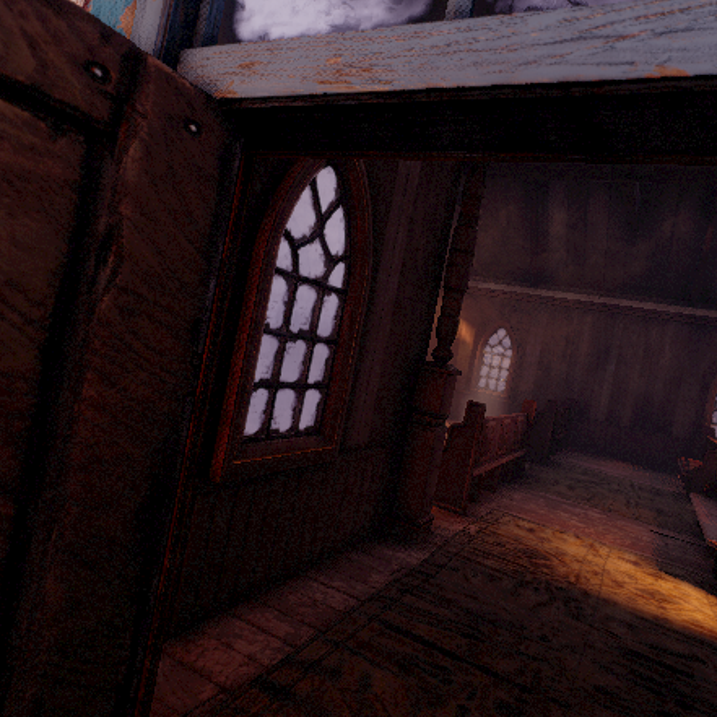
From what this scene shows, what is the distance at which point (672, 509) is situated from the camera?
7.96 meters

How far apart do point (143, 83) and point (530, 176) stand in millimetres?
9960

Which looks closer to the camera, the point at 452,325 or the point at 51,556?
the point at 51,556

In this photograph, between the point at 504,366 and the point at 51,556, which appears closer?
the point at 51,556

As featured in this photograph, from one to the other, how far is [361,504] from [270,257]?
2492 mm

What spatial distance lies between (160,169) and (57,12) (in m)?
0.26

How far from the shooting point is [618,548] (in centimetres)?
562

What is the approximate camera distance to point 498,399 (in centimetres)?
1465

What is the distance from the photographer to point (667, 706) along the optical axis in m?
2.87

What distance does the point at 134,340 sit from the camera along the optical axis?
1.00 m

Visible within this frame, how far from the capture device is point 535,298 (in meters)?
14.2

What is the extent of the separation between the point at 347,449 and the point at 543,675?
6.79 feet

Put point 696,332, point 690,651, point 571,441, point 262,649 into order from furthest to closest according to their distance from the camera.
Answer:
point 571,441
point 696,332
point 690,651
point 262,649

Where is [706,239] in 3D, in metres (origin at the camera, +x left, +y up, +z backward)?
(-7.92, 2.71, -10.98)

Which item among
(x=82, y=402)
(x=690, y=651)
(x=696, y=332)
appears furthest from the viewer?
(x=696, y=332)

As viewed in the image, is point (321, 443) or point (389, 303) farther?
point (389, 303)

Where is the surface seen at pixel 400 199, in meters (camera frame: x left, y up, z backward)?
(-0.37, 1.33, -4.27)

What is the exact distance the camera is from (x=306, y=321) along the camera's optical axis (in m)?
5.97

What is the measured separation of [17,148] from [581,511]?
25.1 ft

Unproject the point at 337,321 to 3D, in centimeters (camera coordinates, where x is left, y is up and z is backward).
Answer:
(14, 28, -387)

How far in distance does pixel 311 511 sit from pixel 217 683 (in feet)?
4.53

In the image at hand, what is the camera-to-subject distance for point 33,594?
95 cm

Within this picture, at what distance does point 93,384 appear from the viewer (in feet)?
3.13
